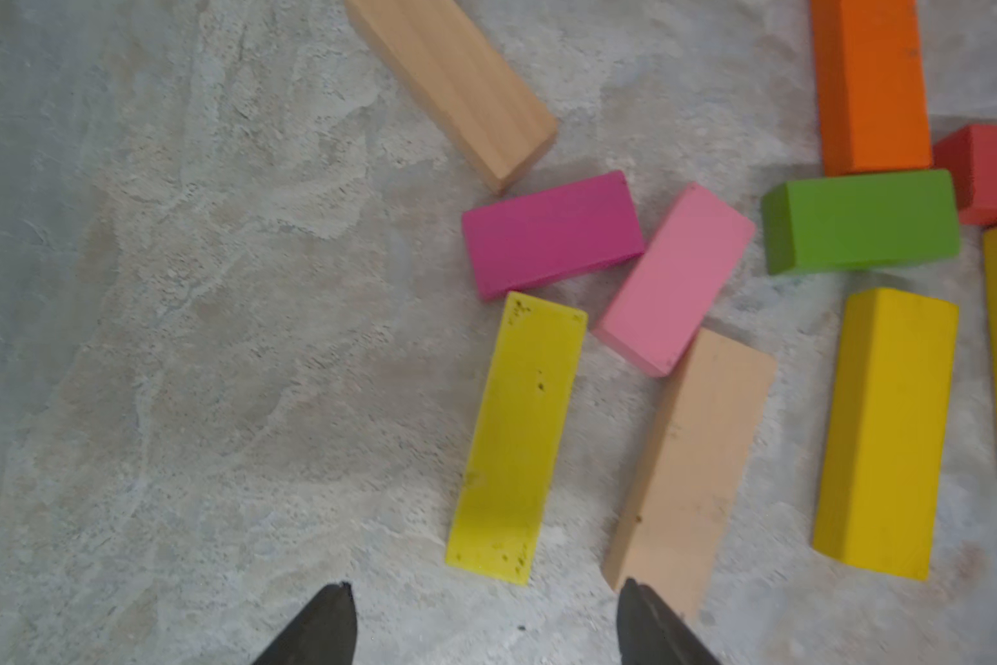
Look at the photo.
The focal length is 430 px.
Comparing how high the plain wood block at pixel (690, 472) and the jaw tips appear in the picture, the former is higher.
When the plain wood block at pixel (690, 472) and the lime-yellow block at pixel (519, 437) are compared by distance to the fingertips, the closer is the lime-yellow block.
